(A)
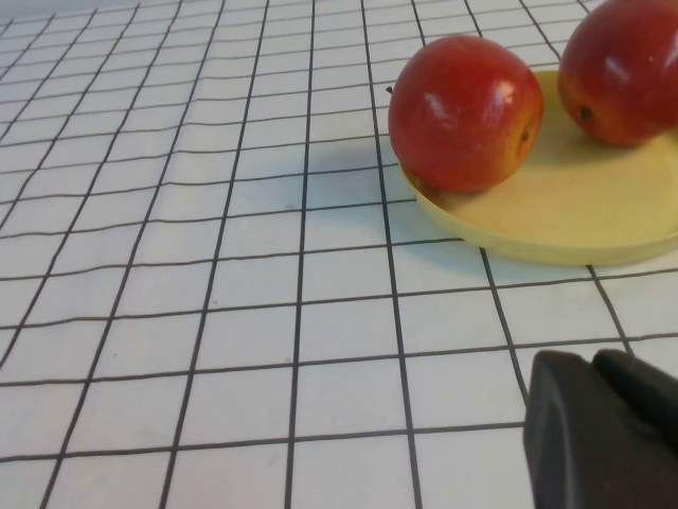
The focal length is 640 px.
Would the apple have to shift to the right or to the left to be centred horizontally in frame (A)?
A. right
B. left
B
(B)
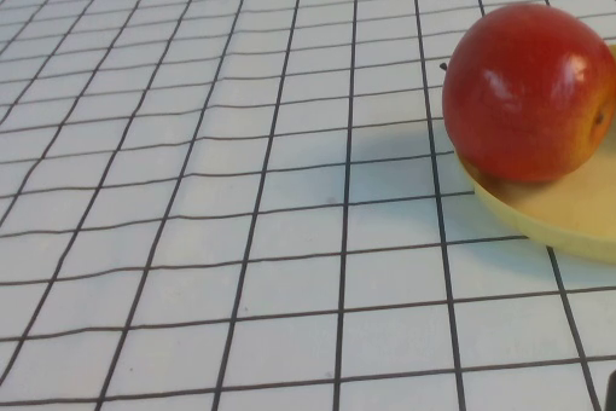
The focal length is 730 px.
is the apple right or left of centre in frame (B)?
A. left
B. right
B
